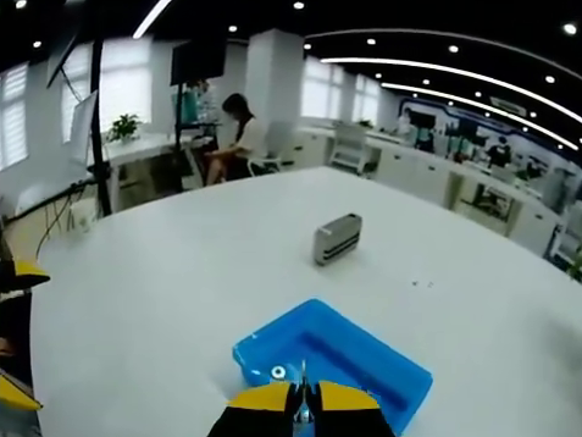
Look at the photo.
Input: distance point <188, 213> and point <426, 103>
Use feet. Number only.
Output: 21.0
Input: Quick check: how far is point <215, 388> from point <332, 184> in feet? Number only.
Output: 2.6
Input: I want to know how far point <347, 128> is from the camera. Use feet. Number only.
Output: 9.3
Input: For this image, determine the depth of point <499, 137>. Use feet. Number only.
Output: 12.0
